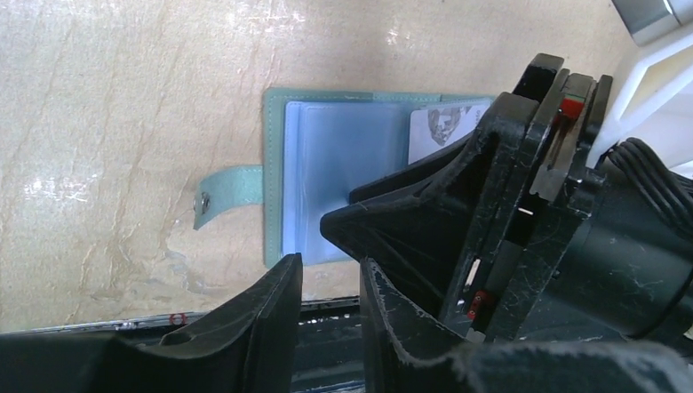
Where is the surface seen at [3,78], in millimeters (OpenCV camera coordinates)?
(-139, -48, 155)

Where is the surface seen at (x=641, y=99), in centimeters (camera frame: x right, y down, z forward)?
(7.5, -2.5, 9.6)

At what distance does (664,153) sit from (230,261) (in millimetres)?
291

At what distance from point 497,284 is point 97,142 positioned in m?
0.18

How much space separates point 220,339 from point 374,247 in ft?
0.36

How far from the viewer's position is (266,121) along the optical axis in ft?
0.64

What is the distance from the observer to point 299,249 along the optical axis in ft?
0.74

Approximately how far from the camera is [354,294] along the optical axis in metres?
0.26

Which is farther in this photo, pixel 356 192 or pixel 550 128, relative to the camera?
pixel 356 192

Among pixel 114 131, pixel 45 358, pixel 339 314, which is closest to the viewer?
pixel 45 358

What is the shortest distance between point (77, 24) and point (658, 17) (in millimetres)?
199

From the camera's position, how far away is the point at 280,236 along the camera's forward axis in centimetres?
22.1

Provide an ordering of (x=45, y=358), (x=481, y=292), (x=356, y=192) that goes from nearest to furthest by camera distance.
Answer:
(x=45, y=358)
(x=481, y=292)
(x=356, y=192)

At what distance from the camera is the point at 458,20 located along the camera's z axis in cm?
21.5

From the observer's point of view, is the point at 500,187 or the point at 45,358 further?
the point at 500,187

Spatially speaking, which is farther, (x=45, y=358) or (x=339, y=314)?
(x=339, y=314)

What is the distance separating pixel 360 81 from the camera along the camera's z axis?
0.682ft

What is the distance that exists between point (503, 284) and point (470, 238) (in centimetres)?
2.4

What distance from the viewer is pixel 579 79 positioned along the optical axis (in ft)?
0.41

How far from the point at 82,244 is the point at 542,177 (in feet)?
0.67

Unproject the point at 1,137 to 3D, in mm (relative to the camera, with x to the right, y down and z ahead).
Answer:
(-146, -25, 161)

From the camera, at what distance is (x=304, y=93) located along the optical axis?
0.20m

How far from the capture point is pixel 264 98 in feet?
0.63
